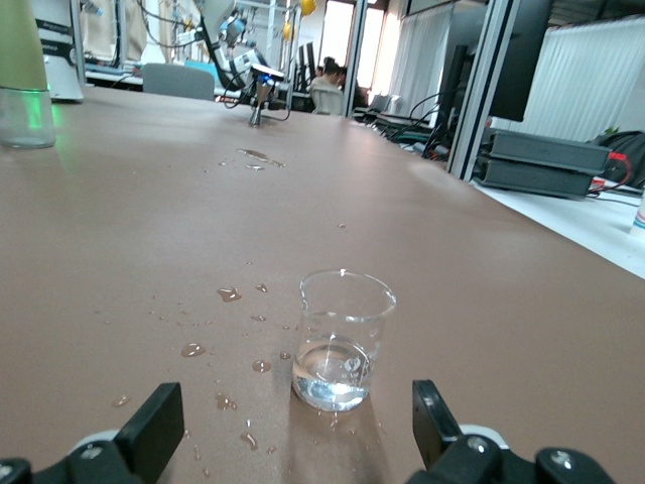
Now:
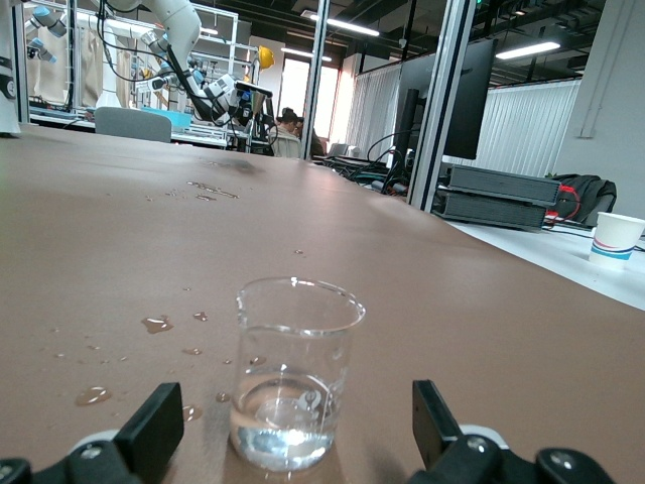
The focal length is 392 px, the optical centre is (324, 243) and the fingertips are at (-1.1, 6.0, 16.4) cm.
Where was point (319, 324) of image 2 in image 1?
[359, 311]
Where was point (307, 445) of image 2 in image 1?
[349, 394]
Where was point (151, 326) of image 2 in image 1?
[225, 295]
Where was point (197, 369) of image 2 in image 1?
[264, 333]
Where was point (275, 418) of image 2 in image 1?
[324, 374]
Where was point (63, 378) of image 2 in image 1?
[170, 336]
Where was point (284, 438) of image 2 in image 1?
[332, 388]
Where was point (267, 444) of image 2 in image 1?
[319, 391]
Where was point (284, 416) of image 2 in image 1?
[332, 373]
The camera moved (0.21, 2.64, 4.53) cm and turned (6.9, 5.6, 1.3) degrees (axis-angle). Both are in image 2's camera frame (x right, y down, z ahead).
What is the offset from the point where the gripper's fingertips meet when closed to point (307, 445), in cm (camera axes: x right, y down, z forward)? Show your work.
In image 1: (349, 394)
Lens distortion: small
With the camera's turn undone = (349, 394) rotated by (-6.9, -5.6, -1.3) degrees = (315, 451)
Shift in x = 315 - 307 = 8 px, too small to triangulate
Depth by eye: about 15.2 cm
Right of the camera = (x - centre x) * depth / focal length = (307 - 324) * 15.2 / 392 = -0.7 cm
Down from the camera = (y - centre y) * depth / focal length = (445 - 243) * 15.2 / 392 = 7.8 cm
Offset = (right, down, depth) - fingertips = (-0.7, 7.8, 15.2) - (-1.1, 6.0, 16.4) = (0.4, 1.8, -1.2) cm
Would closing now pinch that exact spot? maybe
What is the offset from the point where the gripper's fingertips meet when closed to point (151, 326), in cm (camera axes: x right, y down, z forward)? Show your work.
In image 1: (225, 295)
Lens distortion: small
With the camera's turn undone = (225, 295) rotated by (-6.9, -5.6, -1.3) degrees = (182, 349)
Shift in x = 182 - 151 = 31 px
Pixels from centre = 182 - 324 = -142 px
Depth = (focal length * move right - pixels from centre * move ahead) / shift = (392 * 0.21 - (-142) * 4.53) / 31 = (82.32 - (-643.26)) / 31 = 725.58 / 31 = 23.4 cm
Right of the camera = (x - centre x) * depth / focal length = (151 - 324) * 23.4 / 392 = -10.3 cm
Down from the camera = (y - centre y) * depth / focal length = (326 - 243) * 23.4 / 392 = 5.0 cm
Offset = (right, down, depth) - fingertips = (-10.3, 5.0, 23.4) - (-1.1, 6.0, 16.4) = (-9.2, -1.0, 7.0) cm
Would closing now pinch that exact spot? no
